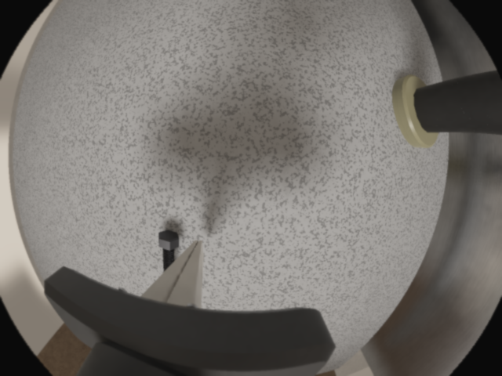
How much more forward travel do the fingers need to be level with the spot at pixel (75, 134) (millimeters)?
Roughly 19 millimeters
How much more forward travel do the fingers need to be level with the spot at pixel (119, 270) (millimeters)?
Roughly 19 millimeters
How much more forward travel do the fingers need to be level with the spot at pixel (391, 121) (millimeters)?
Roughly 13 millimeters
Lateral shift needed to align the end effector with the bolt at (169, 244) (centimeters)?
2.7 centimeters left
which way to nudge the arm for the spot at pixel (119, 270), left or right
Left
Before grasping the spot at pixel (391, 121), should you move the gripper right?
Yep
